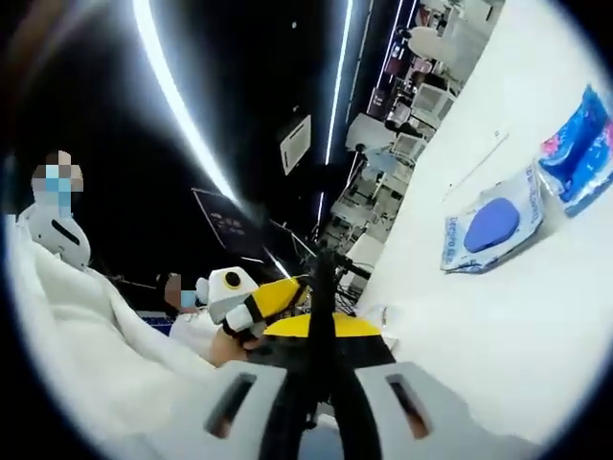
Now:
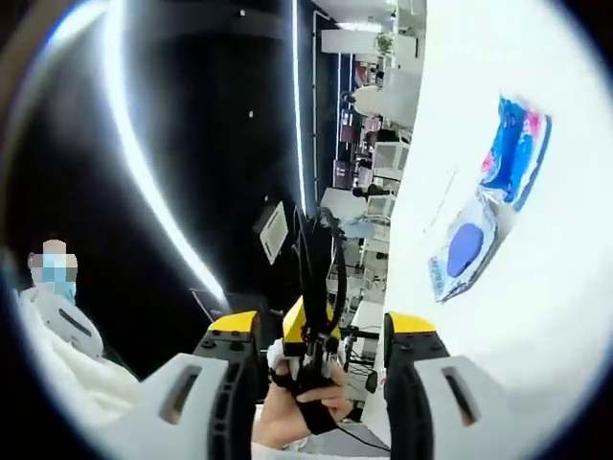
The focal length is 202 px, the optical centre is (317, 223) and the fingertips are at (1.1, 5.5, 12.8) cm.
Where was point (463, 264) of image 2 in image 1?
[485, 242]
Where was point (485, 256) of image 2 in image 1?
[515, 246]
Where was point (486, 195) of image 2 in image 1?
[541, 177]
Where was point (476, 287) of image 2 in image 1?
[493, 273]
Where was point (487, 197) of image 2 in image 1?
[540, 181]
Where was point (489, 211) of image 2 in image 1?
[539, 198]
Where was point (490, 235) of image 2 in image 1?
[530, 226]
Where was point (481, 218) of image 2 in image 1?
[524, 202]
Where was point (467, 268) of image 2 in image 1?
[489, 250]
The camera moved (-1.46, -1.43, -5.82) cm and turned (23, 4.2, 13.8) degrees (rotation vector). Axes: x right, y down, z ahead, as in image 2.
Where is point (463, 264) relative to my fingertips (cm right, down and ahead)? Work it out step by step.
In image 1: (485, 242)
Lens distortion: too large to triangulate
Estimated depth ≈ 26.0 cm
Right of the camera ≈ 23.6 cm
Down from the camera ≈ 6.6 cm
From the fingertips = (right, down, depth) - fingertips = (23.6, 6.6, 26.0) - (1.1, 5.5, 12.8) = (22.5, 1.1, 13.2) cm
Between the fingers? no
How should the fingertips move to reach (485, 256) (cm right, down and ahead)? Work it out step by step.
In image 1: (515, 246)
Lens distortion: too large to triangulate
Estimated depth ≈ 20.2 cm
Right of the camera ≈ 22.9 cm
Down from the camera ≈ 4.5 cm
From the fingertips = (right, down, depth) - fingertips = (22.9, 4.5, 20.2) - (1.1, 5.5, 12.8) = (21.8, -1.0, 7.4) cm
Between the fingers? no
